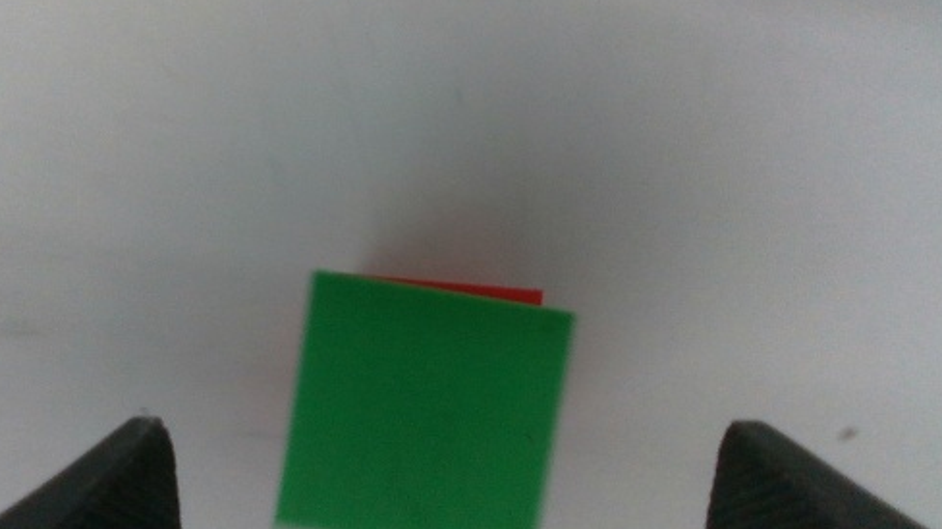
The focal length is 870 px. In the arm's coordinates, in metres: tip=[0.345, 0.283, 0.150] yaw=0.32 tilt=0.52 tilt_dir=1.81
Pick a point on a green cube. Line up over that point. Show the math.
Green cube: pixel (425, 417)
Going straight down, the gripper lands at: (414, 479)
Offset right in the picture ≈ 0.002 m
Offset up in the picture ≈ 0.011 m
Picture right, in the arm's axes = (cos(yaw), sin(yaw)) = (cos(0.32), sin(0.32)) = (0.949, 0.315)
Picture up, in the arm's axes = (-sin(yaw), cos(yaw)) = (-0.315, 0.949)
Move = offset right × picture right + offset up × picture up = 0.002 × (0.949, 0.315) + 0.011 × (-0.315, 0.949) = (-0.002, 0.011) m
New position = tip + move = (0.345, 0.283) + (-0.002, 0.011) = (0.343, 0.294) m
Distance to move = √((-0.002)² + 0.011²) = 0.011 m
Lined up before moving (within 0.02 m)? 0.011 < 0.02, so yes
